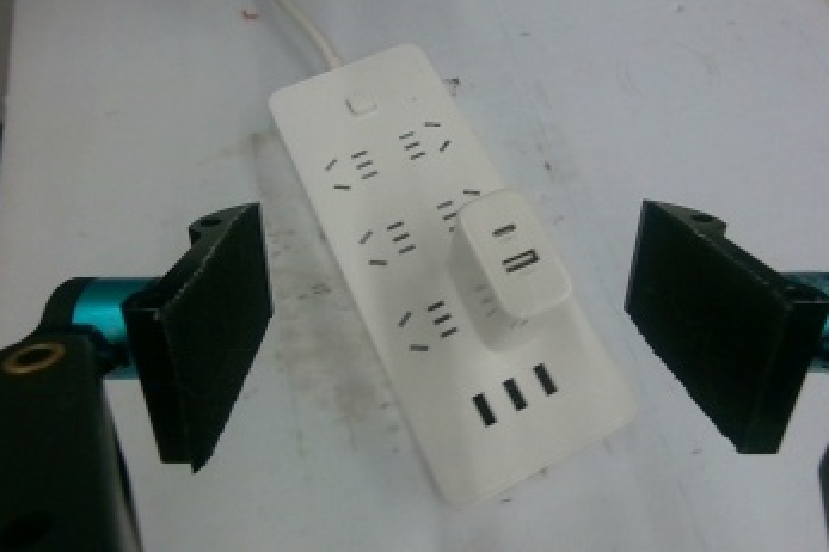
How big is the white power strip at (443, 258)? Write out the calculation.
True size: about 21.2 cm
Edges: (347, 65), (547, 465)
Size in the image = sqrt((547 - 347)^2 + (465 - 65)^2) = 447 px
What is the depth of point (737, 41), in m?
0.32
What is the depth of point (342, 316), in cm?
25.2
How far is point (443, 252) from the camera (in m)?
0.23
